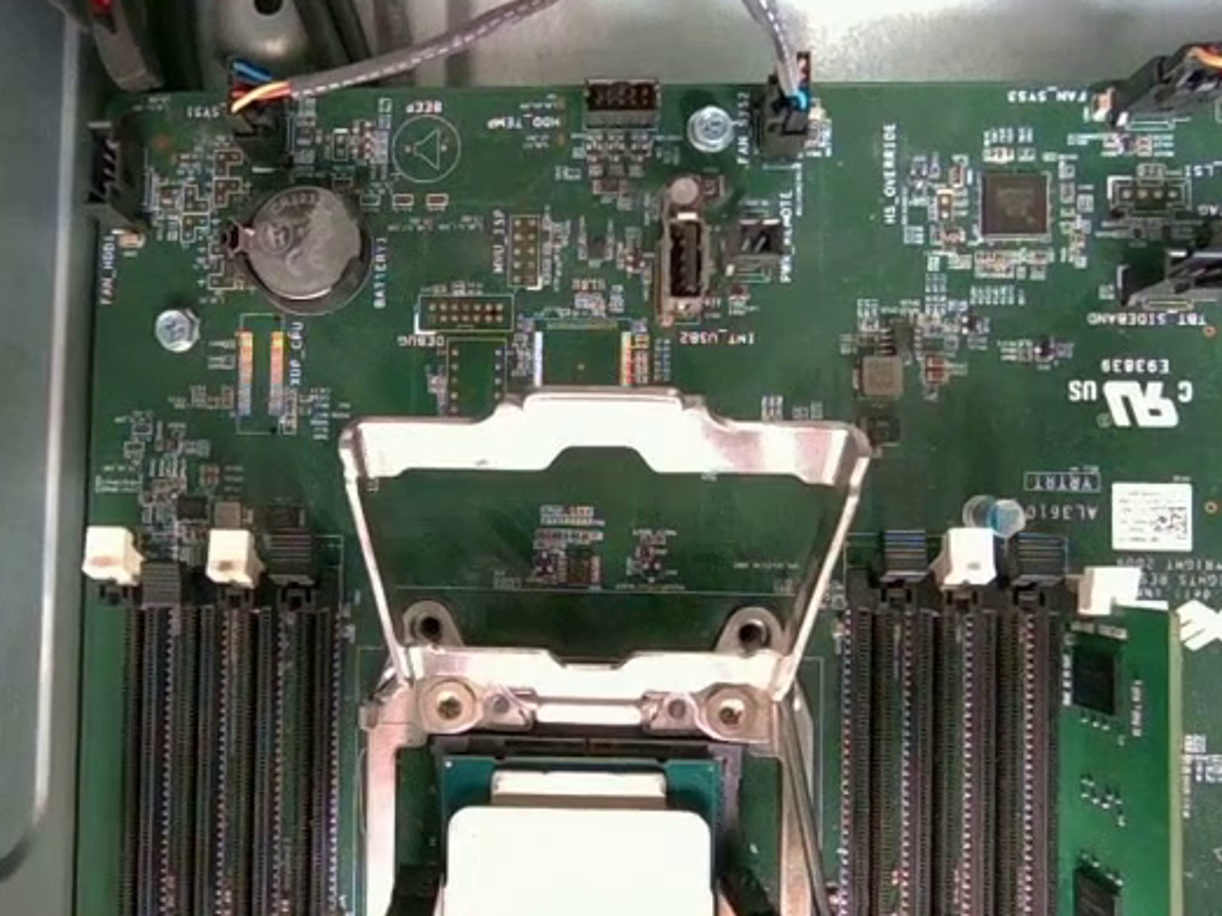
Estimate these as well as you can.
| Euclidean the green motherboard located at <921, 279>–the chip located at <1015, 197> (cm) | 2 |
| the chip located at <1015, 197> est. width (cm) | 1 |
| depth reading for the green motherboard (cm) | 16 |
